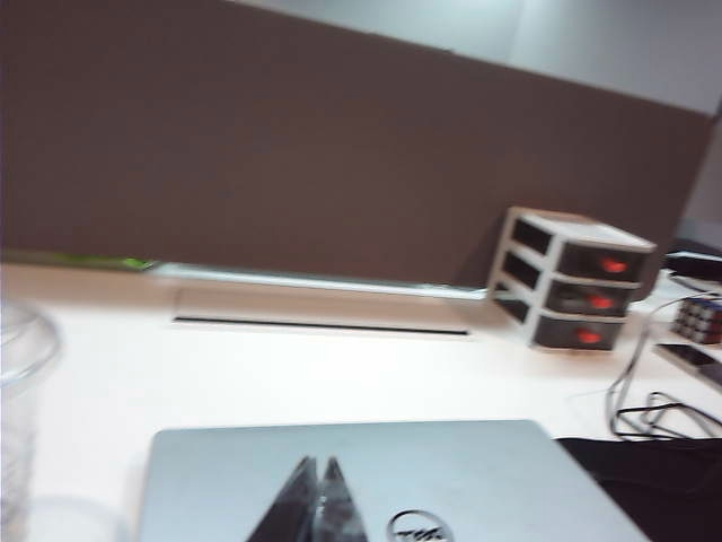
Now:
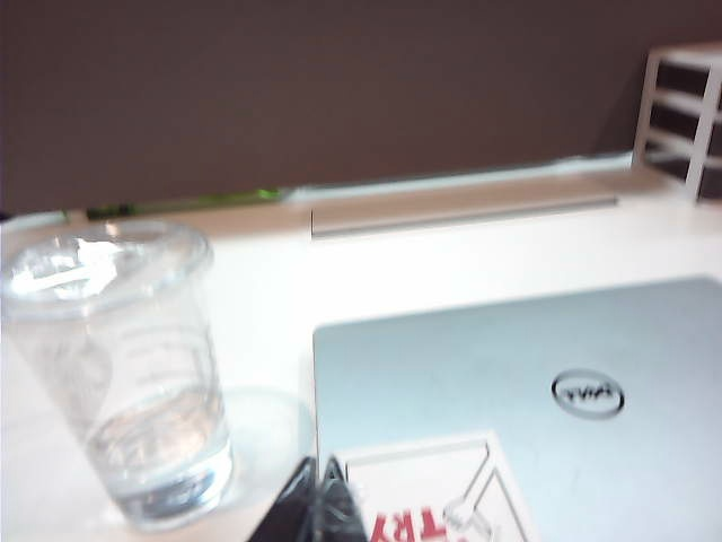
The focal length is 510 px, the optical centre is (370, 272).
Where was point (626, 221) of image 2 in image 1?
[472, 354]
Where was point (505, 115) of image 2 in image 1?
[380, 233]
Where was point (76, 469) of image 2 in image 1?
out of view
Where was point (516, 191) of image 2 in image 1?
[379, 305]
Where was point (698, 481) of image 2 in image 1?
out of view
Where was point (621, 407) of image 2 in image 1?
out of view
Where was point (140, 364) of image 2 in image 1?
out of view
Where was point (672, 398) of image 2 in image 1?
out of view
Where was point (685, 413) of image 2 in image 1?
out of view
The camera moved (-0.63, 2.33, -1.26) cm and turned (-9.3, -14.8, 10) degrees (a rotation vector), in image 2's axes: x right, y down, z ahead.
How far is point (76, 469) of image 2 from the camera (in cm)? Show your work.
Same point in image 1: out of view, so can't triangulate
Depth by eye ≈ 30.7 cm
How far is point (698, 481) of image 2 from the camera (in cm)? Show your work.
Same point in image 1: out of view, so can't triangulate
Depth by eye ≈ 24.3 cm
